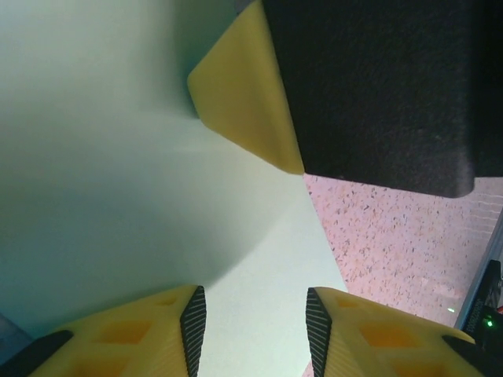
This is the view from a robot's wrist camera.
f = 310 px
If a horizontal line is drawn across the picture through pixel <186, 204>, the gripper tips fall below it.
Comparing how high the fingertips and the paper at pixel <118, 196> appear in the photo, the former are lower.
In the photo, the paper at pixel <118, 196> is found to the left of the gripper.
